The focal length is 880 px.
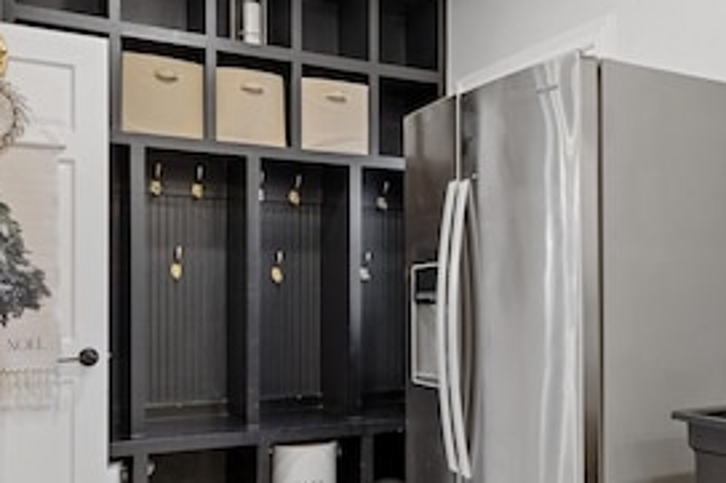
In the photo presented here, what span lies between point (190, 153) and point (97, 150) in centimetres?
59

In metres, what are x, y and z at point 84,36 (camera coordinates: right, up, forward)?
(-1.00, 0.74, 3.38)

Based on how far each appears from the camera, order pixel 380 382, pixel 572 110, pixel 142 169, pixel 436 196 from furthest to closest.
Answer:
pixel 380 382, pixel 142 169, pixel 436 196, pixel 572 110

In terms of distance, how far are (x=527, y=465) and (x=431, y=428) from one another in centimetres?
54

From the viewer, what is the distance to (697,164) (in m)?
2.40

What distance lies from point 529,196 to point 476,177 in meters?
0.26

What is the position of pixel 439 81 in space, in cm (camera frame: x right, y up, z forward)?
(39, 78, 436)

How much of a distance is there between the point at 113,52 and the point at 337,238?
48.0 inches

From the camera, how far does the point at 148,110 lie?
12.0 ft

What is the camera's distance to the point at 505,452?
242cm

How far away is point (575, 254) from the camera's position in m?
2.20

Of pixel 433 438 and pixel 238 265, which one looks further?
pixel 238 265

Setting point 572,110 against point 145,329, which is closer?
point 572,110

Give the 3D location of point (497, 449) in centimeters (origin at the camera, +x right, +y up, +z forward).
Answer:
(39, -59, 245)

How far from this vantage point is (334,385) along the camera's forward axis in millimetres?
4112

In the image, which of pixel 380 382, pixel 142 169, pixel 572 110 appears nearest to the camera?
pixel 572 110

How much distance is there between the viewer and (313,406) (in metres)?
4.15

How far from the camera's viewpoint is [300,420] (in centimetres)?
382

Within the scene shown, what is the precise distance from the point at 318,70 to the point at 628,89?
7.17ft

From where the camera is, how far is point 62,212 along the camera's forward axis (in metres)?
3.21

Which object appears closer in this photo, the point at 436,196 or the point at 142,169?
the point at 436,196

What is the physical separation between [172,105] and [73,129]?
0.56 m

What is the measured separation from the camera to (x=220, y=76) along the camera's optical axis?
3.83m
